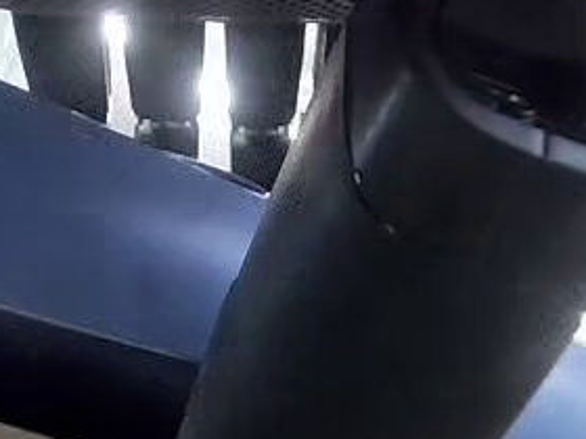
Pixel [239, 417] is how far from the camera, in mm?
63 mm

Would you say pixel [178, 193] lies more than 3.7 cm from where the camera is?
yes

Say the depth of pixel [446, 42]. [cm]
5.0 cm

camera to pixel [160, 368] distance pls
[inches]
3.3 in

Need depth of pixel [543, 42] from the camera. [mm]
50 mm

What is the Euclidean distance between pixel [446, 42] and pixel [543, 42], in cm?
0.8 cm

